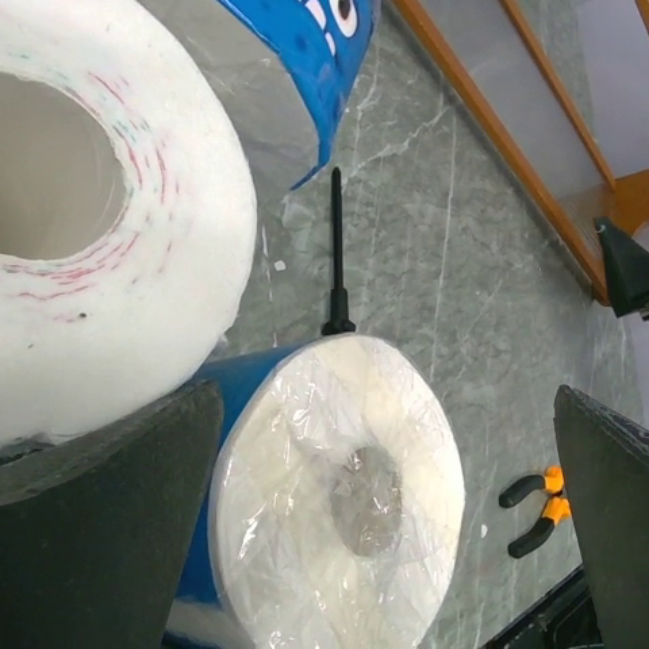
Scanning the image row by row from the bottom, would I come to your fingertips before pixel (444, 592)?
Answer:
No.
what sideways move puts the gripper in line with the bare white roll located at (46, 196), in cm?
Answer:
That's 6.9 cm to the left.
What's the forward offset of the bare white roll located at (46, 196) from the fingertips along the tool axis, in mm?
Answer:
Around 15 mm forward.
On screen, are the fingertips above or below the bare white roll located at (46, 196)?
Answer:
The fingertips appear below the bare white roll located at (46, 196) in the shot.
